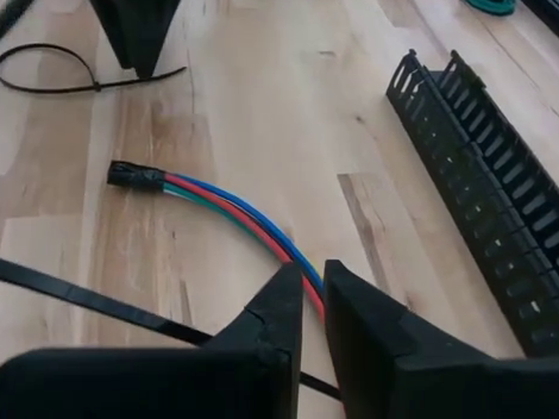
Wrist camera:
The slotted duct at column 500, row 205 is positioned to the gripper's right.
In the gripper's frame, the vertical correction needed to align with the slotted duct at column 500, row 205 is 30mm down.
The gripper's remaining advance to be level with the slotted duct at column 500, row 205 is 136mm.
